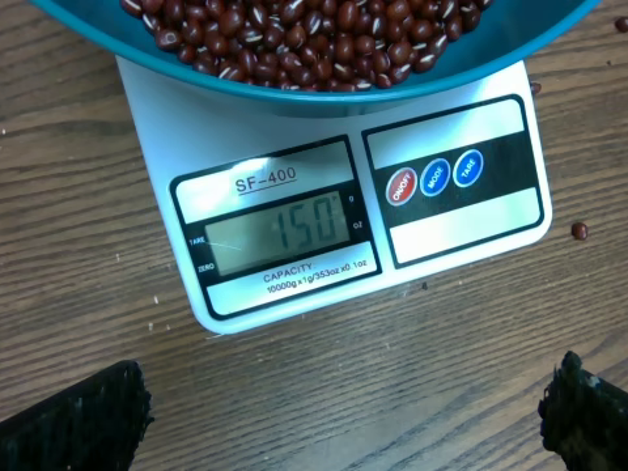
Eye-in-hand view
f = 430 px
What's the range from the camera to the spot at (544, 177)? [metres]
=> The camera is 0.168 metres from the spot at (544, 177).
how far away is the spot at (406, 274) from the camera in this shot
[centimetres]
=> The depth is 16.8 centimetres.
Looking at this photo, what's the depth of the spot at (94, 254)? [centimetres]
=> 17.8 centimetres from the camera.
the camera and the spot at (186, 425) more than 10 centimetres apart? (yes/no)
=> yes
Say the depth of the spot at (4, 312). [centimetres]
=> Close to 17.7 centimetres.
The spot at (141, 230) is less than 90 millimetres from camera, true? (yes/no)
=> no
